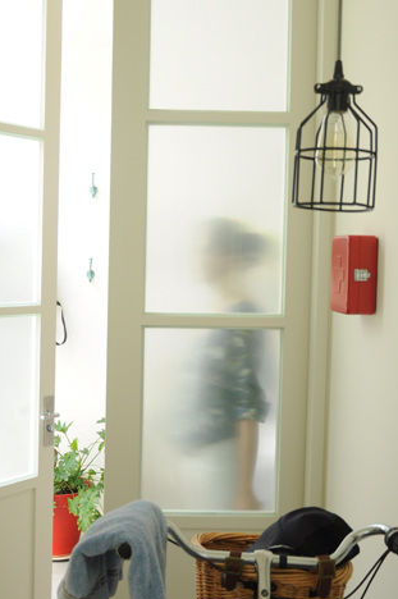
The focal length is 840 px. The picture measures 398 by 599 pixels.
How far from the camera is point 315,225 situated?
8.24ft

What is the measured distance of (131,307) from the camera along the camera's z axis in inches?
98.6

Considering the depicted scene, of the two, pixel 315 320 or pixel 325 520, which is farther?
pixel 315 320

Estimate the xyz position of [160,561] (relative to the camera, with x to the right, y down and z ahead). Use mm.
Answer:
(-74, 502, 1612)

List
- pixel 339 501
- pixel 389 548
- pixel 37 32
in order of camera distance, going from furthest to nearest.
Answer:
pixel 37 32 → pixel 339 501 → pixel 389 548

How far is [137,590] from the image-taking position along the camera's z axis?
152 cm

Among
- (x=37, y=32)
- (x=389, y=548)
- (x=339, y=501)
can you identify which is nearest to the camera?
(x=389, y=548)

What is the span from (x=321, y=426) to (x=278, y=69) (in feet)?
3.51

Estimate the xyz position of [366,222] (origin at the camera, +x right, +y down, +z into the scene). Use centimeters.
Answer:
(42, -20, 214)

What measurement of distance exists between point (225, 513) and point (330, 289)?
76 cm

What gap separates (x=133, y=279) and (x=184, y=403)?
406 millimetres

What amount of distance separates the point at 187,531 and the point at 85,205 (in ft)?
8.74

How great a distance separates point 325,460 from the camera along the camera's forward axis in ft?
8.28

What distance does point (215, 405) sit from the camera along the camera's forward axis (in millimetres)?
2545

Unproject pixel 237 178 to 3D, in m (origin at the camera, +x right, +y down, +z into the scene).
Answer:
(0.11, -0.36, 2.52)

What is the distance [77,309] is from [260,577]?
3328mm

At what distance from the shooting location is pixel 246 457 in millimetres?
2569

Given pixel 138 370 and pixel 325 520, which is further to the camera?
pixel 138 370

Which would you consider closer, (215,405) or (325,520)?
(325,520)

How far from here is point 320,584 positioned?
5.38 ft

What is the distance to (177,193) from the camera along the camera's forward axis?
2.51 meters

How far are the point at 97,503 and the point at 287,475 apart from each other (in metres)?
2.05

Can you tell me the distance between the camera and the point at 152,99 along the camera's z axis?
250 cm
